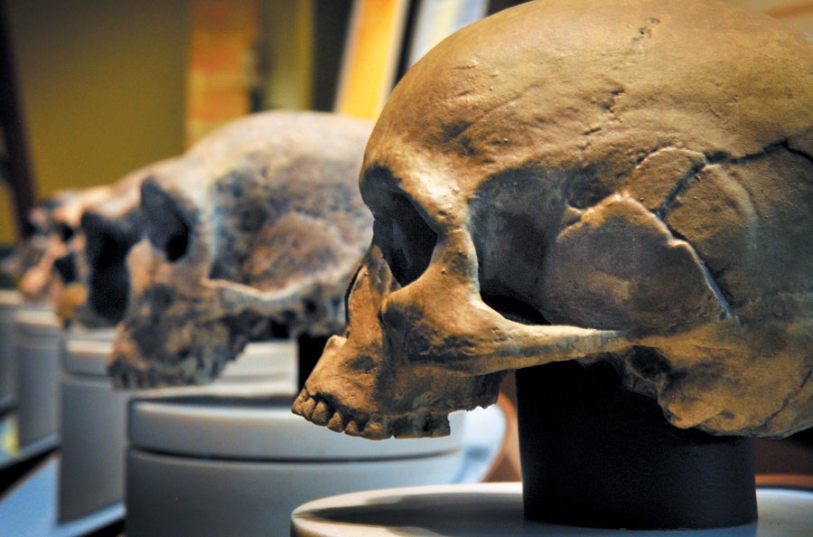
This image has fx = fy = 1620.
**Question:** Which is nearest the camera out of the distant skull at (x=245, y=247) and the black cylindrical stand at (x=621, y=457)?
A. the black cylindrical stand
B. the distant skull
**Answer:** A.

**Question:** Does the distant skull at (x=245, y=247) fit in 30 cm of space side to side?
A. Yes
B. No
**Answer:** A.

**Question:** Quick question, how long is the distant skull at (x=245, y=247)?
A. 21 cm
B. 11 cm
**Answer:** A.

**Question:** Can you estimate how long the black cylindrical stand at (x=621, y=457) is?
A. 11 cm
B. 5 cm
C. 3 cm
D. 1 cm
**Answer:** A.

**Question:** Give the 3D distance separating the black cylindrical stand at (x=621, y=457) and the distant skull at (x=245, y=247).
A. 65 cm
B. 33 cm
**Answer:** B.

